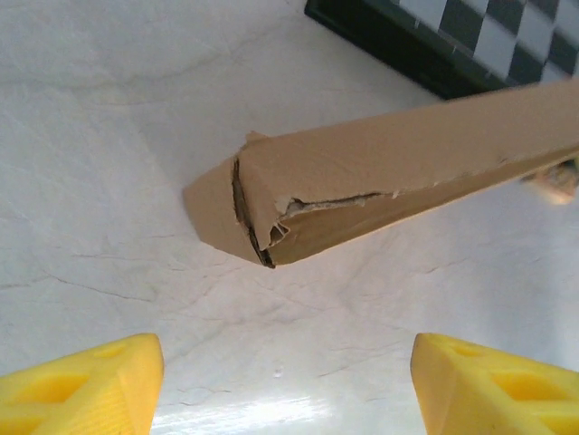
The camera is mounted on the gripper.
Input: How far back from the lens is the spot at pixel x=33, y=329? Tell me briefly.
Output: The camera is 20.7 centimetres from the spot at pixel x=33, y=329.
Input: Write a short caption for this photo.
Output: Torn cardboard piece on a marbled surface
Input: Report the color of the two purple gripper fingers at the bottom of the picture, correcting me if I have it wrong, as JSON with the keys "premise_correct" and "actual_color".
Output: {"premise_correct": false, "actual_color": "yellow"}
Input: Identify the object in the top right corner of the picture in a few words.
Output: Dark-edged object with a checkered top
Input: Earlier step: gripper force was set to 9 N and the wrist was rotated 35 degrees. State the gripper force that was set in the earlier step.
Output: 9 N
